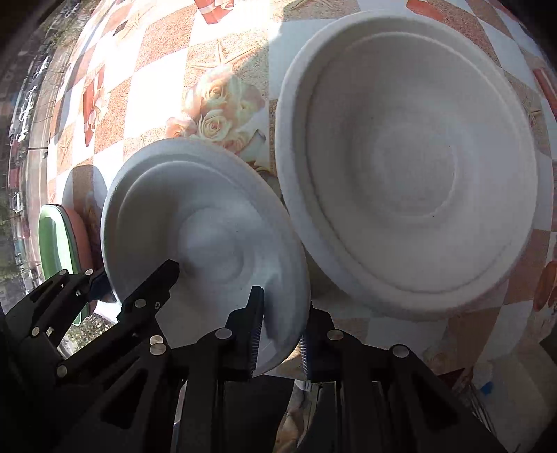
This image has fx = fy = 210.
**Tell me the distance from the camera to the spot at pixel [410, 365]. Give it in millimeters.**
57

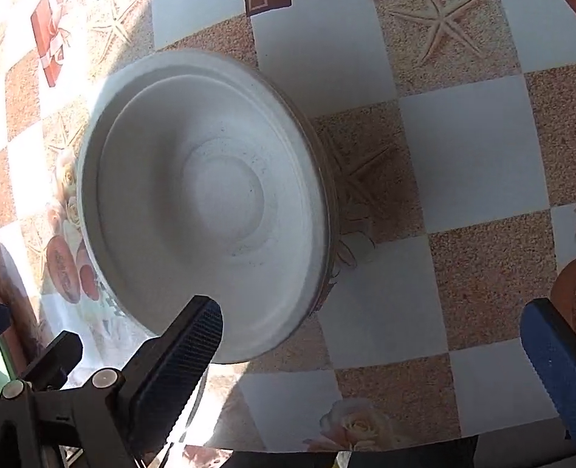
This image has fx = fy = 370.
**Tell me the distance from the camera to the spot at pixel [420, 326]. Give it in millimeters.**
196

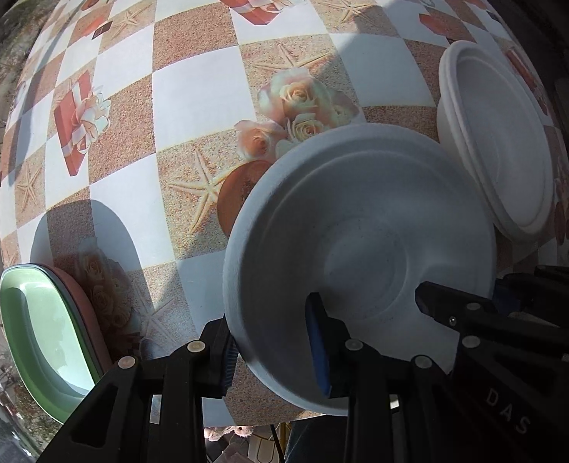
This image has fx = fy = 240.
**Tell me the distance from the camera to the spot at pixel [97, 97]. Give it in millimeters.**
141

